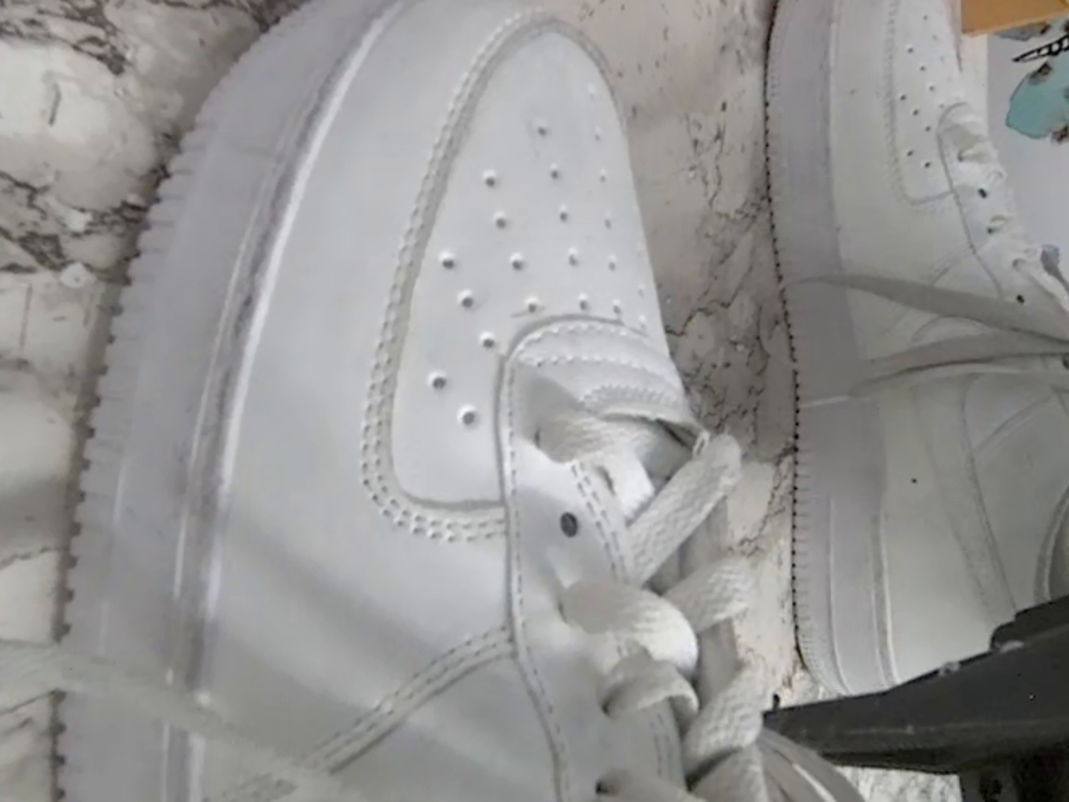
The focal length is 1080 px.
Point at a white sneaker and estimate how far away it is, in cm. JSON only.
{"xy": [958, 366], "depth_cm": 39.1}
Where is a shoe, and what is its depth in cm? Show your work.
Pixel: (411, 480)
Endpoints: (79, 652), (766, 707)
Size in pixels = sqrt((766 - 79)**2 + (707 - 652)**2) = 689 px
True size ~ 10.1 cm
Distance = focal length * true size / size in pixels = 1080 * 10.1 / 689 = 15.8 cm
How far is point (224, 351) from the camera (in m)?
0.16
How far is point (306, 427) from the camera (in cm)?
16.3
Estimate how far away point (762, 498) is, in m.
0.41
